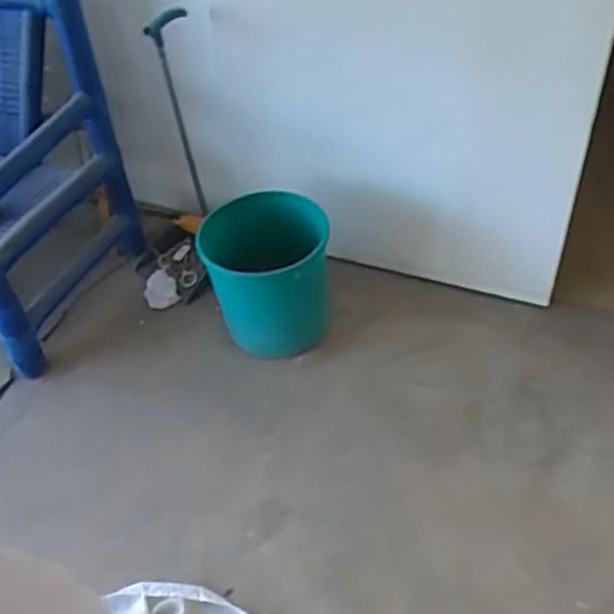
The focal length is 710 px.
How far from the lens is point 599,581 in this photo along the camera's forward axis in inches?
58.51

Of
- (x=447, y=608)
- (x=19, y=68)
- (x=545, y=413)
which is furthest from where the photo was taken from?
(x=19, y=68)

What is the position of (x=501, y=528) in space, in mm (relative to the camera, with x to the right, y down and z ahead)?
(437, 497, 1601)

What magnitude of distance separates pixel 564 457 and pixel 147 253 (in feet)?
4.49

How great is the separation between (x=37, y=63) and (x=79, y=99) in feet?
0.49

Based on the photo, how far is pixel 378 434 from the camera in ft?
5.92

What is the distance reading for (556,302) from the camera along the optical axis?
6.640ft

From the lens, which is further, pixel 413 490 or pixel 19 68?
pixel 19 68

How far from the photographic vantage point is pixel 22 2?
6.311ft

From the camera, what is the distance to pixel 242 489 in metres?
1.75

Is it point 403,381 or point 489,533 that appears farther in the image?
point 403,381

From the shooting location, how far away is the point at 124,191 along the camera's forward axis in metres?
2.30

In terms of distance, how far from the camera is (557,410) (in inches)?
69.29

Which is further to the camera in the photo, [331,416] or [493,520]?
[331,416]

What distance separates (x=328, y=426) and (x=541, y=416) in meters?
0.53

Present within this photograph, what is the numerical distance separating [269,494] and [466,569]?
47.9 centimetres

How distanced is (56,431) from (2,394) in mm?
217

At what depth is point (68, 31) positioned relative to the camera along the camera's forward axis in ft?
6.55

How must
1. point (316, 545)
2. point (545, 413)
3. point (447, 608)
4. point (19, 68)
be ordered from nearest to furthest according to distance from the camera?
1. point (447, 608)
2. point (316, 545)
3. point (545, 413)
4. point (19, 68)

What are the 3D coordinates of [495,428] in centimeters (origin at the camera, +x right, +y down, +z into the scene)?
(46.6, 30.1, 176.3)

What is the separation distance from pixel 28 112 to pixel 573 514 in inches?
74.71

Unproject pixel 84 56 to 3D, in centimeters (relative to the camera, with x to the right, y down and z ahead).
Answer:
(-67.5, -75.9, 213.5)

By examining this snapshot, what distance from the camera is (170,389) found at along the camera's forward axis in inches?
79.44
